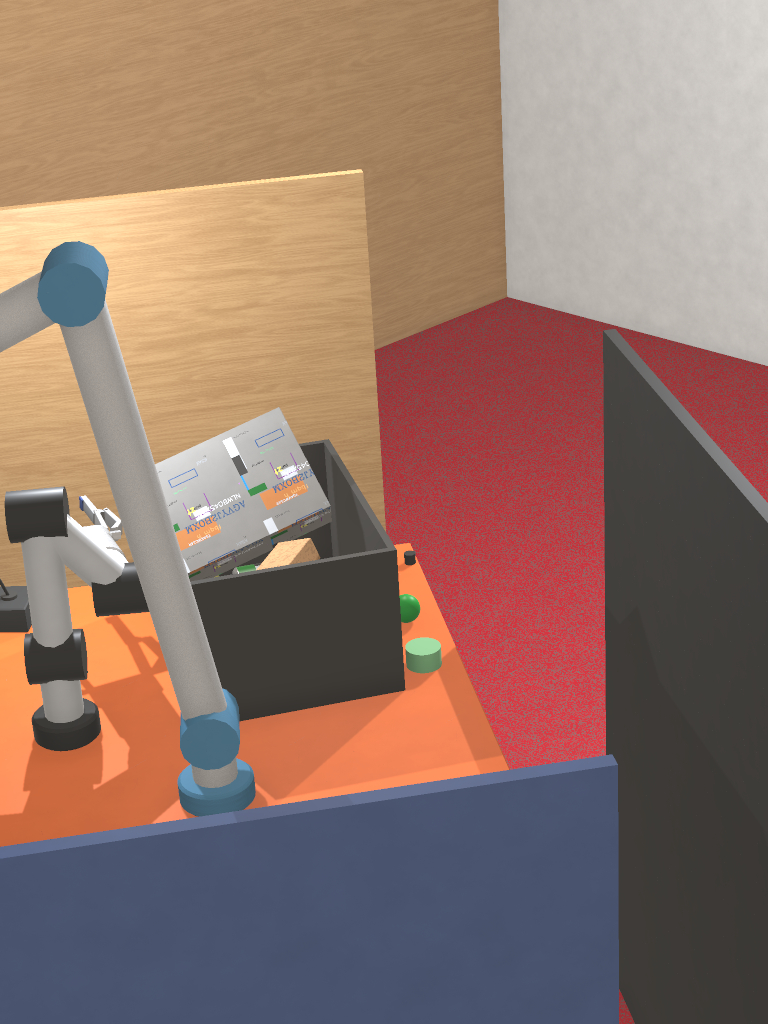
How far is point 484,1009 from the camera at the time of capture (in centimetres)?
199.2

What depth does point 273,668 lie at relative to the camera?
253.7cm

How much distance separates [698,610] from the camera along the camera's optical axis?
2627mm

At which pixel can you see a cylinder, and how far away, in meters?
(423, 655), 2.632 meters

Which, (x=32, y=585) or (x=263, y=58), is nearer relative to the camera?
(x=32, y=585)

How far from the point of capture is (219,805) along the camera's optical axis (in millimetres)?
2340

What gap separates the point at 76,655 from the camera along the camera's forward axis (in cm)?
246.7

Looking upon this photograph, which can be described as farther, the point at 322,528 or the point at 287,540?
the point at 322,528

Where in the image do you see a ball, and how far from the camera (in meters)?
(409, 608), 2.754 meters

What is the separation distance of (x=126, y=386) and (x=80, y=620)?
797 millimetres

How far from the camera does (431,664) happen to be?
8.666 ft

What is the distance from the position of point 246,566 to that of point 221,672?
0.334m

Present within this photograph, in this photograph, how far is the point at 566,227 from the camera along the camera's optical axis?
6.525 m

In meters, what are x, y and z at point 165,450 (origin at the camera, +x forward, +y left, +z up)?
(3.215, 0.376, 0.106)

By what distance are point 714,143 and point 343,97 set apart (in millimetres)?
1194

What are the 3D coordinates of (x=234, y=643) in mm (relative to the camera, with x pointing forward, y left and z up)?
(2506, 200, -176)

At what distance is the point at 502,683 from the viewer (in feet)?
14.426

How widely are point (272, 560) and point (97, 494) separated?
73.7 centimetres

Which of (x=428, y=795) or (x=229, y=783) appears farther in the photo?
(x=229, y=783)
